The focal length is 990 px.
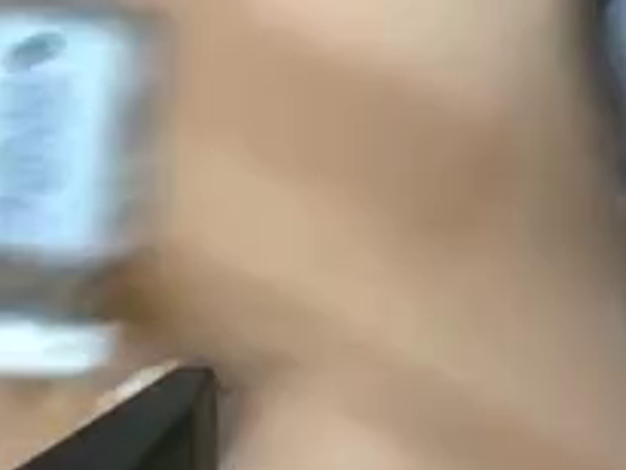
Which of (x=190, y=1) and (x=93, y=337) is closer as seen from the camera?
(x=93, y=337)

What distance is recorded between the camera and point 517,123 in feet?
0.973

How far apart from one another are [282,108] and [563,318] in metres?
0.107

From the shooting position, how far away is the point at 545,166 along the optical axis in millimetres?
296

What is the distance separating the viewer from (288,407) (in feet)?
1.011

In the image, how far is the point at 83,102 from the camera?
27.3 cm

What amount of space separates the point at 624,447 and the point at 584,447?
12 mm

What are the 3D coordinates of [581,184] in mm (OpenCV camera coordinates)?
(81, -15, 294)

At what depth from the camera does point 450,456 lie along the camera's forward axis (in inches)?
11.84

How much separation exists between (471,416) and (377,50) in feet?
0.377

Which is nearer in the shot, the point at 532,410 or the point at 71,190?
the point at 71,190

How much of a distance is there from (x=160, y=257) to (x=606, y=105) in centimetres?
14.4

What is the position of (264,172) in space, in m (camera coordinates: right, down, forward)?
(-0.015, -0.019, 0.309)

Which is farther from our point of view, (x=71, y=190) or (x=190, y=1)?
(x=190, y=1)

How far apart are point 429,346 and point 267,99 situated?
9.0 centimetres

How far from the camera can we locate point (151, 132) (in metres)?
0.314

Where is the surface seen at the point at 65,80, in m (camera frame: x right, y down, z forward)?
(-0.066, -0.041, 0.274)

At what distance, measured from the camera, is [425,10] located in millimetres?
301

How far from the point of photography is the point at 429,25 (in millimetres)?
301

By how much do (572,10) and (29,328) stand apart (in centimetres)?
18.1

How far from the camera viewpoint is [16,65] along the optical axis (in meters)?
0.276
